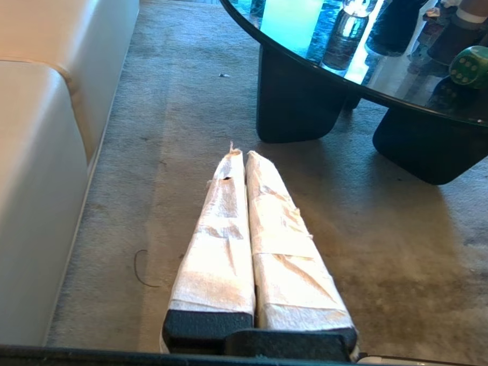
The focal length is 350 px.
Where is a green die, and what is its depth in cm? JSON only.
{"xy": [475, 65], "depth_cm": 52.8}
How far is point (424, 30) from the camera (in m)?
0.693
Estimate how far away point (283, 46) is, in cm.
59.8
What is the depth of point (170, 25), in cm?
149.3
